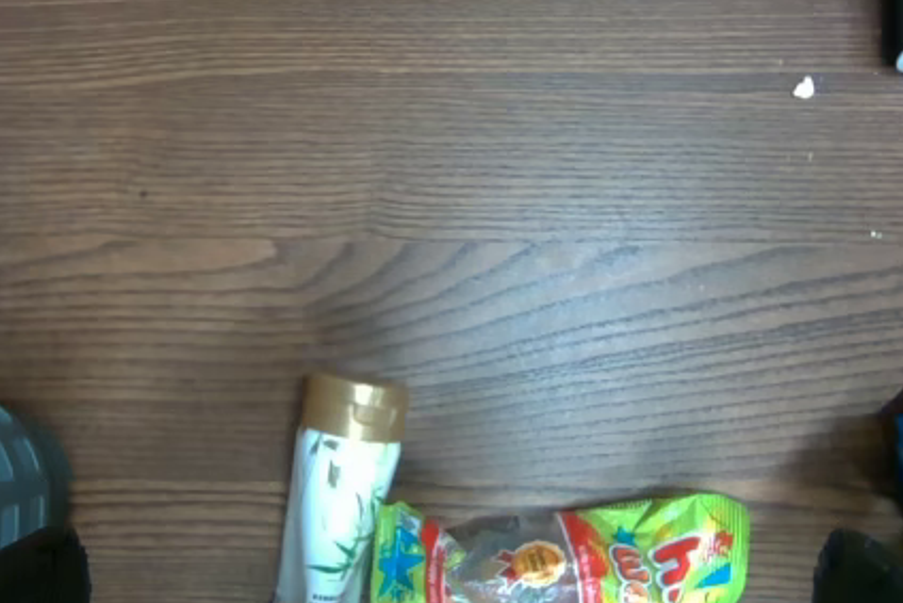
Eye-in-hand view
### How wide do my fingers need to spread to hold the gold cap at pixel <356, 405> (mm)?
27 millimetres

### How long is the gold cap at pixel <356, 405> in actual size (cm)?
4.6 centimetres

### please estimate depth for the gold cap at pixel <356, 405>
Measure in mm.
303 millimetres

